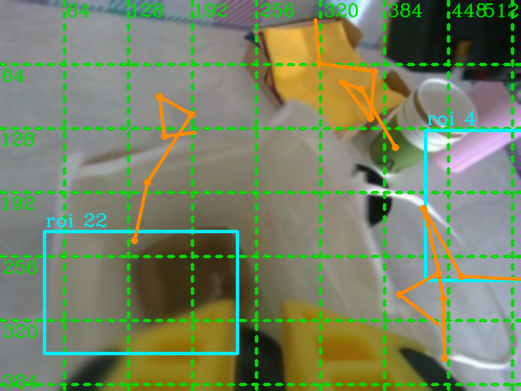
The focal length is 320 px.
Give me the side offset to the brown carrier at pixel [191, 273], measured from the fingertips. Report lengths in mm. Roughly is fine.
left 69mm

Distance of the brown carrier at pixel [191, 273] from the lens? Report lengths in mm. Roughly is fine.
341mm

